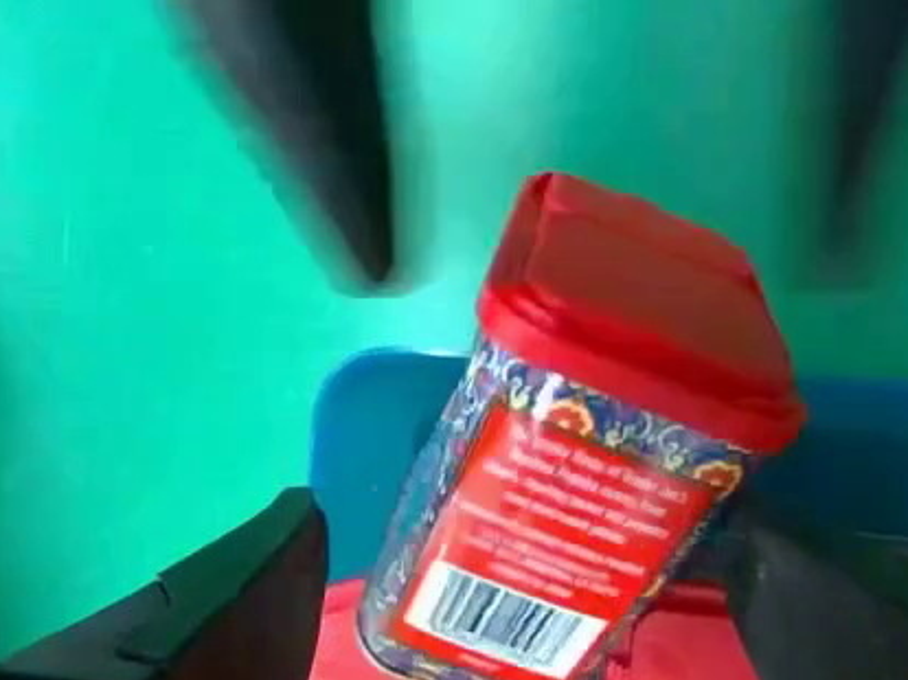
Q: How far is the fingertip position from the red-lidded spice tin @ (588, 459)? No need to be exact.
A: about 0.02 metres
